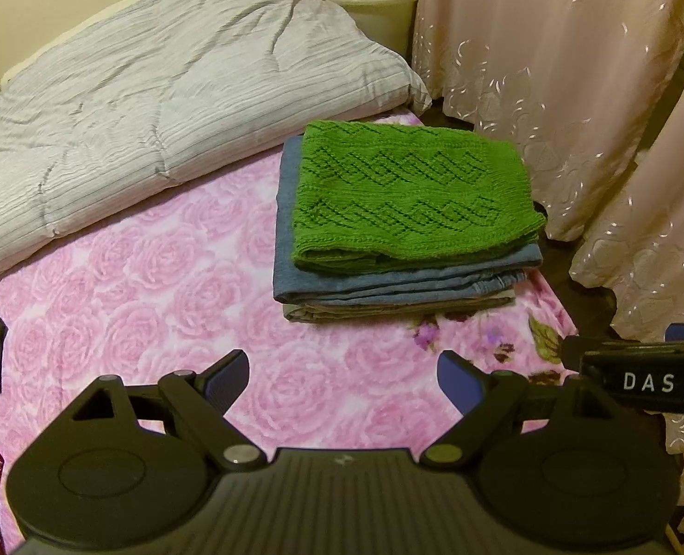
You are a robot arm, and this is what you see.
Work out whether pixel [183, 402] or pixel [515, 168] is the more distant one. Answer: Pixel [515, 168].
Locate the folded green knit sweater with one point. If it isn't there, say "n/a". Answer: [409, 193]
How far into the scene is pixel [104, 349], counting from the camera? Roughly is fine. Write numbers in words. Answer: Forty-five centimetres.
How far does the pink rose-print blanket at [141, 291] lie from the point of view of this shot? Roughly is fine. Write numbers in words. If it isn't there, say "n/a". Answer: Fifty centimetres.
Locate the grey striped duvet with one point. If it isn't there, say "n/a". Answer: [155, 97]
